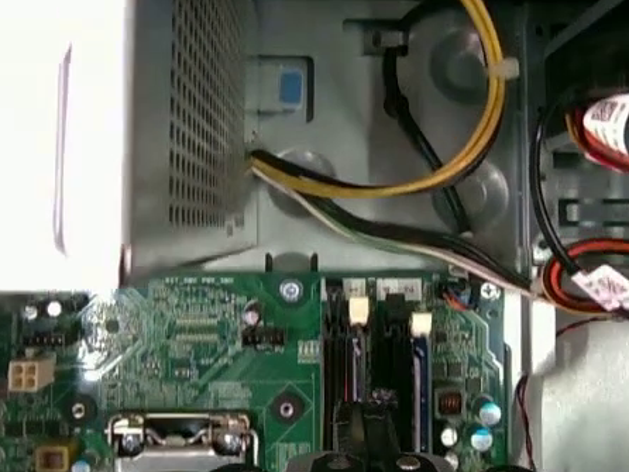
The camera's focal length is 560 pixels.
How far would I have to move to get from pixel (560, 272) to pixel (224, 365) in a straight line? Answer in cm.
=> around 12.2 centimeters
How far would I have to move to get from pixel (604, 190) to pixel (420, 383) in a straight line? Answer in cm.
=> around 10.4 centimeters
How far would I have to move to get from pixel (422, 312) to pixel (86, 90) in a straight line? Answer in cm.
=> around 14.7 centimeters
